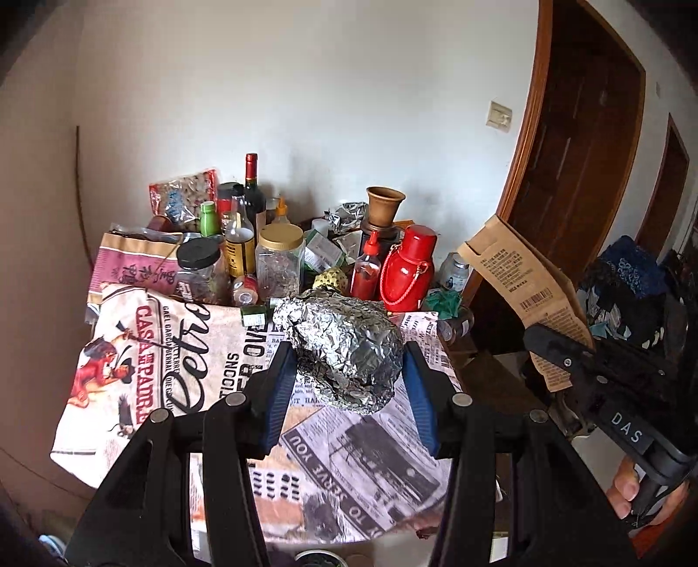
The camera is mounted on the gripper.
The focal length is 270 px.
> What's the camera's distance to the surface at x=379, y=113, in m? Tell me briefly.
The z-distance from the camera to the surface at x=379, y=113 is 0.617 m.
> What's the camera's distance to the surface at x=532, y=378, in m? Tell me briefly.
The z-distance from the camera to the surface at x=532, y=378 is 1.263 m.
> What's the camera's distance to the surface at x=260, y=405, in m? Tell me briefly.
The z-distance from the camera to the surface at x=260, y=405 is 0.078 m.
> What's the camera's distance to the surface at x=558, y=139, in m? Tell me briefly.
The z-distance from the camera to the surface at x=558, y=139 is 1.052 m.
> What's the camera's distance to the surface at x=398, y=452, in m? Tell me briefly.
The z-distance from the camera to the surface at x=398, y=452 is 0.339 m.
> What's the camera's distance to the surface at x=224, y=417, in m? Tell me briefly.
The z-distance from the camera to the surface at x=224, y=417 is 0.067 m.
